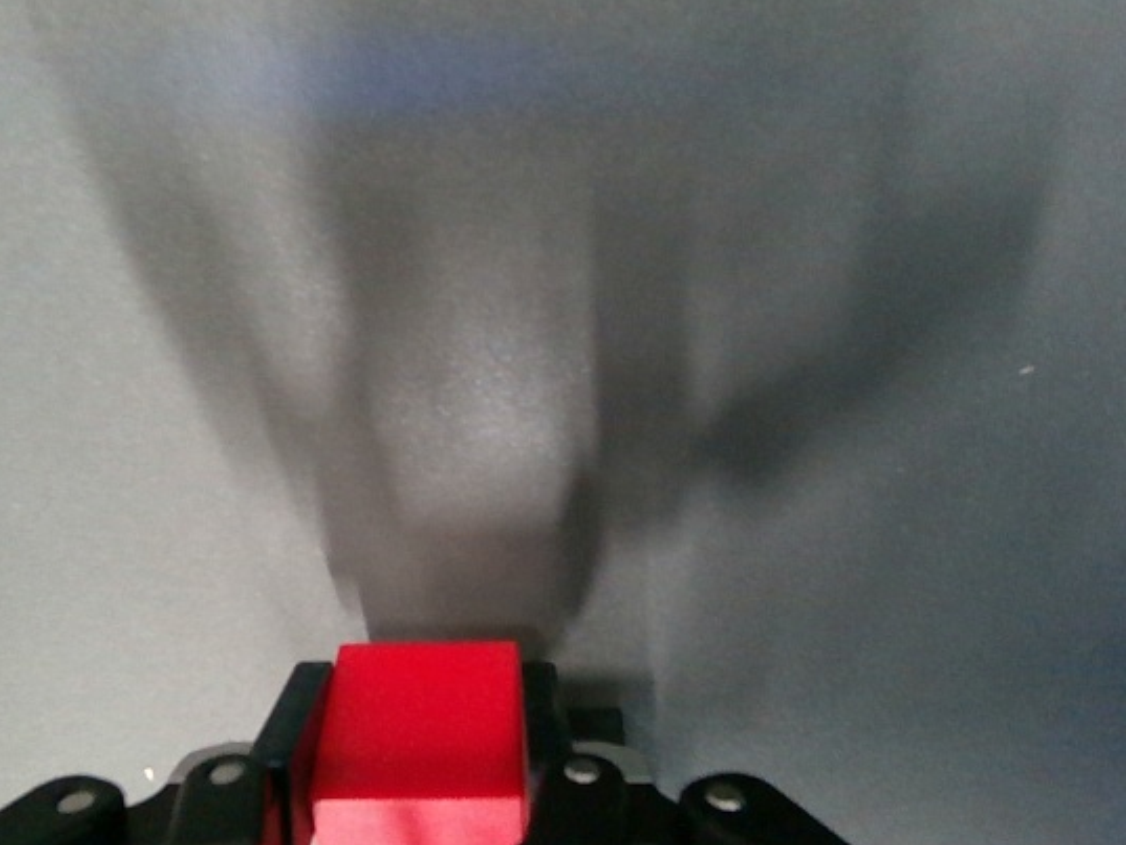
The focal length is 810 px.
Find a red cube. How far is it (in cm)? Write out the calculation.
Pixel: (420, 789)
Edges: (313, 778), (525, 778)
Size in the image = 525 - 313 = 212 px
Real size ≈ 3.4 cm
Distance from the camera = focal length * real size / size in the image = 810 * 3.4 / 212 = 13.0 cm
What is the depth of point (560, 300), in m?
0.13
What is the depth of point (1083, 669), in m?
0.17
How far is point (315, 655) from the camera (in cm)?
17.4
